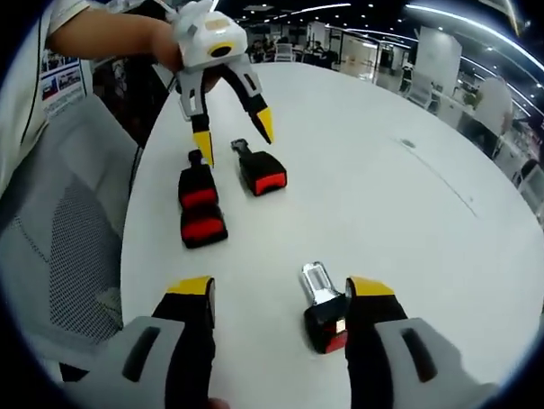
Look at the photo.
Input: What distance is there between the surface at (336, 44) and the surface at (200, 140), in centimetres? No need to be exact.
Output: ~544cm
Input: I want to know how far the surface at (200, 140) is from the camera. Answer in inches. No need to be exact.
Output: ~9in
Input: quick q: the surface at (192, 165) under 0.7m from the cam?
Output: yes
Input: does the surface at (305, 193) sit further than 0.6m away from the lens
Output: no
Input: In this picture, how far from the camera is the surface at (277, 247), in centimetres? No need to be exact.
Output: ~21cm
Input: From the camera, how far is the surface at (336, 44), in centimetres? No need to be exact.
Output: ~341cm
